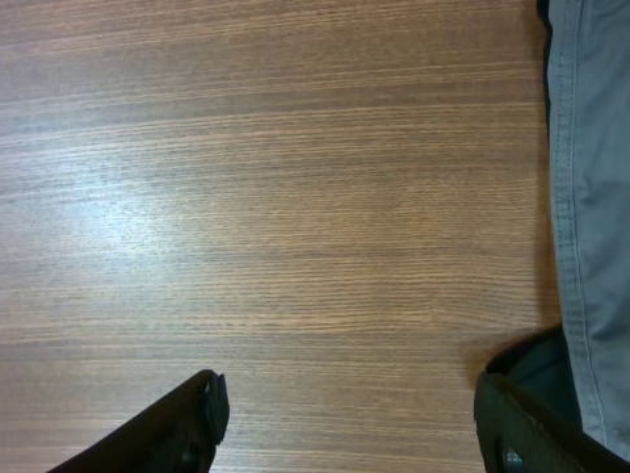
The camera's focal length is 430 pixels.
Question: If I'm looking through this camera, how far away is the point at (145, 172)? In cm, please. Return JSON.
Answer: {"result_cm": 31.2}

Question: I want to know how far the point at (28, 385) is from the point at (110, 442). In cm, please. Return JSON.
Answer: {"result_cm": 33.4}

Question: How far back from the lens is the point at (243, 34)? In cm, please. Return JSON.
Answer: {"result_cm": 29.7}

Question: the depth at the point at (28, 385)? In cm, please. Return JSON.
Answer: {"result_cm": 33.2}

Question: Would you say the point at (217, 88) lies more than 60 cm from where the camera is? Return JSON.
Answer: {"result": false}

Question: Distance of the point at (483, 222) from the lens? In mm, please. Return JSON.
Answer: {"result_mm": 275}

